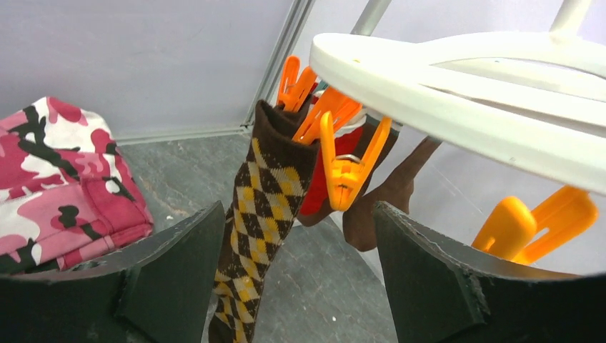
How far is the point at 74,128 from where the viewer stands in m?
0.51

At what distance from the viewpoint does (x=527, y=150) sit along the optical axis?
0.345 ft

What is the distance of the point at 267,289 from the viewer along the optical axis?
505mm

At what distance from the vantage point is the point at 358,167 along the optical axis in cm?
18.0

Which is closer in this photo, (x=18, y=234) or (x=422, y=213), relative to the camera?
(x=18, y=234)

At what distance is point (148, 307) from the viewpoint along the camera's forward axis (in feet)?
0.25

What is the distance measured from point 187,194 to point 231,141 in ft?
0.67

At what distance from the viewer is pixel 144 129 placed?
686 millimetres

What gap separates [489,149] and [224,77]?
2.237 ft

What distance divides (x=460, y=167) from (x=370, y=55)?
39.8cm

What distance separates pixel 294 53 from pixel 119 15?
0.37 meters

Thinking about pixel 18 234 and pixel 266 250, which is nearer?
pixel 266 250

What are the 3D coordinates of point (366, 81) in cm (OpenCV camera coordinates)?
(3.0, -4.2, 14.2)

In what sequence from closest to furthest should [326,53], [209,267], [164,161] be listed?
1. [209,267]
2. [326,53]
3. [164,161]

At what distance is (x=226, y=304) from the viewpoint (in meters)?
0.34

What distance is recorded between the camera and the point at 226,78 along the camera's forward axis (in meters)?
0.72

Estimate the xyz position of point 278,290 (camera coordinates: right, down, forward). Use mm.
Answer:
(-38, 196, 512)
